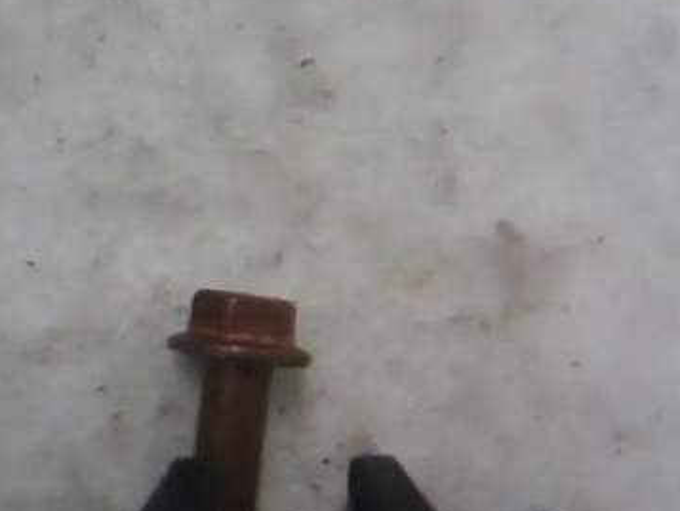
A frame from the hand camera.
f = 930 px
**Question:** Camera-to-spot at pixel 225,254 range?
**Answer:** 5.6 in

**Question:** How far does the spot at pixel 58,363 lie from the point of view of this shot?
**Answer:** 5.2 in

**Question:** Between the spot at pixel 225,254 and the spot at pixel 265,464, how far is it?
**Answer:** 1.3 in

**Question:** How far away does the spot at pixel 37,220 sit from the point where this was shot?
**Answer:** 5.3 in

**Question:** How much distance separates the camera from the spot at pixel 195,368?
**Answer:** 5.4 in

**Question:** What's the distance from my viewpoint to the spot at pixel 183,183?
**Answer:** 5.6 in

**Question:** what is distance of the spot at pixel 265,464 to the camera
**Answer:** 5.5 in

